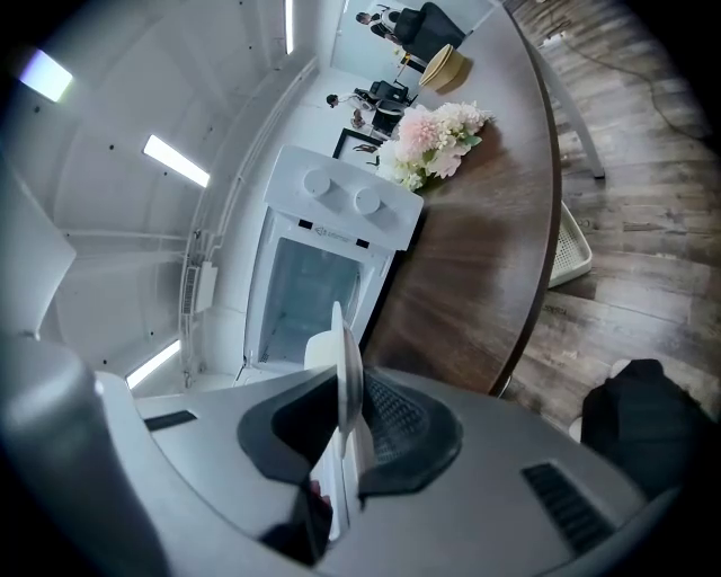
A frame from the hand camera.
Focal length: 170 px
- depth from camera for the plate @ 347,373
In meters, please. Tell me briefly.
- Roughly 0.09 meters.
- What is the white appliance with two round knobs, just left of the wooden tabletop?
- It looks like a microwave oven.
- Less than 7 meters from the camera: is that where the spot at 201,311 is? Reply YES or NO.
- YES
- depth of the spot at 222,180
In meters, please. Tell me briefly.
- Somewhere near 2.36 meters.
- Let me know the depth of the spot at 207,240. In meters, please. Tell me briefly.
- I'd estimate 2.52 meters.
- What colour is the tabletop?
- The tabletop is dark brown.
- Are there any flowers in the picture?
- Yes, there is a bunch of flowers on the tabletop.
